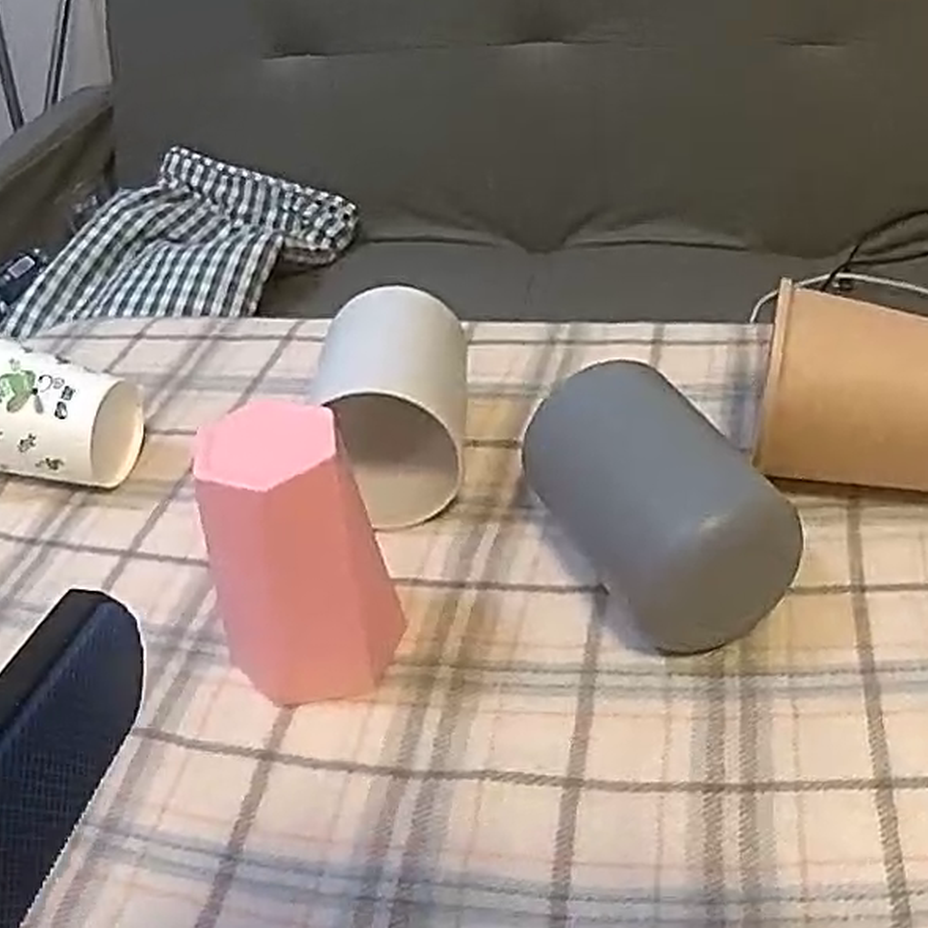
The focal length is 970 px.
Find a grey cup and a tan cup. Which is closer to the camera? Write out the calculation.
Grey cup: pixel (668, 512), depth ≈ 32.0 cm
Tan cup: pixel (868, 397), depth ≈ 37.1 cm
Compare the depths: 32.0 < 37.1
Closer: grey cup
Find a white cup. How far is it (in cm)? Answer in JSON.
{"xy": [29, 412], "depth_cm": 40.6}
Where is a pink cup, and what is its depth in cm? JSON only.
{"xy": [309, 604], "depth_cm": 30.6}
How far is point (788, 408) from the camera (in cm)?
37.5
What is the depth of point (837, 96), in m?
1.004
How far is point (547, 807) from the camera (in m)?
0.284
